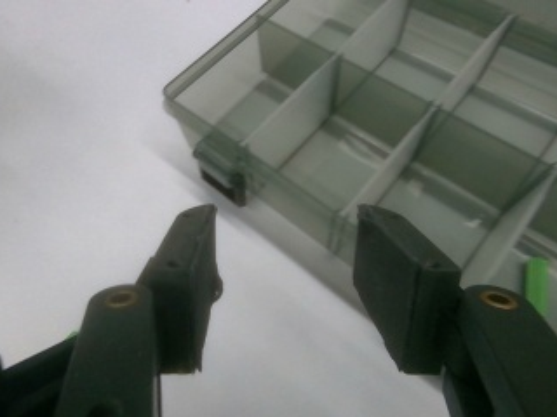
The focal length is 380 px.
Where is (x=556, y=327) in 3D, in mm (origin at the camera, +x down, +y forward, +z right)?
(47, 155, 109)

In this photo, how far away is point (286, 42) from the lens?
0.606ft

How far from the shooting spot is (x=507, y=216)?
0.164 metres

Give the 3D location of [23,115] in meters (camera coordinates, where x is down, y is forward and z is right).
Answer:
(-0.057, 0.218, -0.155)

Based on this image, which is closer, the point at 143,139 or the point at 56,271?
the point at 56,271

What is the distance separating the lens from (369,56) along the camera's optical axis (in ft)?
0.661

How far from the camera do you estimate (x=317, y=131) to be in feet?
0.658

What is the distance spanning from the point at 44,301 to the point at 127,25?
18.8 centimetres

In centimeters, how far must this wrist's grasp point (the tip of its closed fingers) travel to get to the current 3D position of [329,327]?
6.5

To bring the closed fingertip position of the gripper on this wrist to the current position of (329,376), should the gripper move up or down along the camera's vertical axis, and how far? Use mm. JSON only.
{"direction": "down", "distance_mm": 58}

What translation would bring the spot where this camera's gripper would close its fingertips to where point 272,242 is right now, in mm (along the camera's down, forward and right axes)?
(7, 63, -4)

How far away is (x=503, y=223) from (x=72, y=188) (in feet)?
0.672

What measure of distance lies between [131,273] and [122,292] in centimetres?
11.3

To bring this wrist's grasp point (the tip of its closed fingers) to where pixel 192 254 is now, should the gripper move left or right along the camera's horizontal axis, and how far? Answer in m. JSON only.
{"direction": "left", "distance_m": 0.018}

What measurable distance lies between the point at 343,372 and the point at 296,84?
0.145 meters

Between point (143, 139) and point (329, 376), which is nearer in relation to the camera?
point (329, 376)

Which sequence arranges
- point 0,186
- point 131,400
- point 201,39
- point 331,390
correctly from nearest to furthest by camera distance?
point 131,400, point 331,390, point 0,186, point 201,39

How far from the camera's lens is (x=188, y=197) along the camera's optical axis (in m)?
0.188

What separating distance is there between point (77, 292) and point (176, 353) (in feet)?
0.407

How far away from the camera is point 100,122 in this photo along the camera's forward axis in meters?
0.213

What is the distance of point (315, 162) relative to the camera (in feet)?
0.632

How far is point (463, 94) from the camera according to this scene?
0.199 meters

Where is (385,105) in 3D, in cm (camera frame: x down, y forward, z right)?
(-4.6, 17.3, 4.8)

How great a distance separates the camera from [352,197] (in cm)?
18.4

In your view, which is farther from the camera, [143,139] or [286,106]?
[143,139]

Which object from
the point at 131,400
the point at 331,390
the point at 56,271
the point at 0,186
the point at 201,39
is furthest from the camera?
the point at 201,39

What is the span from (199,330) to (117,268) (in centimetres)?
11.6
